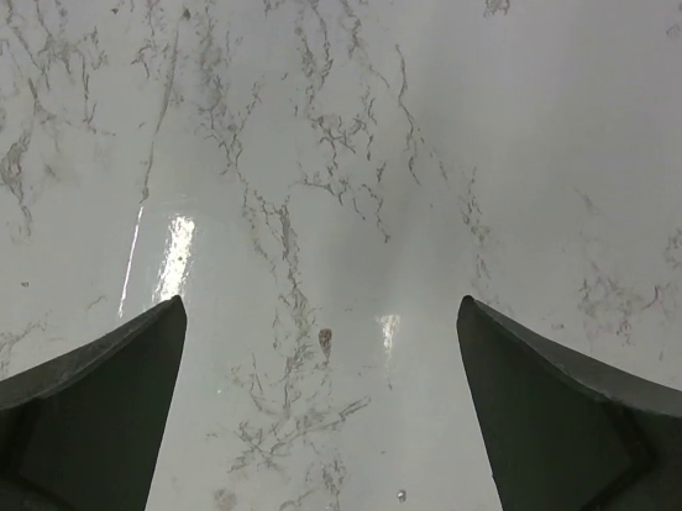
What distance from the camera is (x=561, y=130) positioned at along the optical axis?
241 mm

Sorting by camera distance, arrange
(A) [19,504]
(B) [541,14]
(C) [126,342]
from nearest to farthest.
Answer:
(A) [19,504]
(C) [126,342]
(B) [541,14]

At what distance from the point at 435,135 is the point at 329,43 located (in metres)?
0.070

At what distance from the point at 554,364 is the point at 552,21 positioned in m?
0.206

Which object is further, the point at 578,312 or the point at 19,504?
the point at 578,312

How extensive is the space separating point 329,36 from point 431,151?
0.252 feet

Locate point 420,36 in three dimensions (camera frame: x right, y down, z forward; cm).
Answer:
(3.9, -10.9, 23.7)

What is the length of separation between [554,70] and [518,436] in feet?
0.646

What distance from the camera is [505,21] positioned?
23.6 cm

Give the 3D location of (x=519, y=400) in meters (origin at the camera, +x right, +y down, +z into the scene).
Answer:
(0.038, 0.031, 0.105)

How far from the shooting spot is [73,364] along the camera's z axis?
9.4cm

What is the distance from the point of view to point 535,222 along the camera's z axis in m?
0.246

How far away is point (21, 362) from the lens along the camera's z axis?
0.848ft

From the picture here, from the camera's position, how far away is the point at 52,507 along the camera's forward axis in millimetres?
77

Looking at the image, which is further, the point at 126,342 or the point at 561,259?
the point at 561,259

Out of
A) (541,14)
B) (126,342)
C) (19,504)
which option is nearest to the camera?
(19,504)

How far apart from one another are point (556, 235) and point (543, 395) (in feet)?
0.564

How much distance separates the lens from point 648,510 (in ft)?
0.219

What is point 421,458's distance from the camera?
26.1 centimetres

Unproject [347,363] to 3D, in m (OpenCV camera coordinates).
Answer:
(0.003, 0.057, 0.256)

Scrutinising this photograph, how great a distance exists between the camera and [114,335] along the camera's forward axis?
4.42 inches

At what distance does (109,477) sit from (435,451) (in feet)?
0.652

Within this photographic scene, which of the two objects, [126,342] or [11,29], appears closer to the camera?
[126,342]
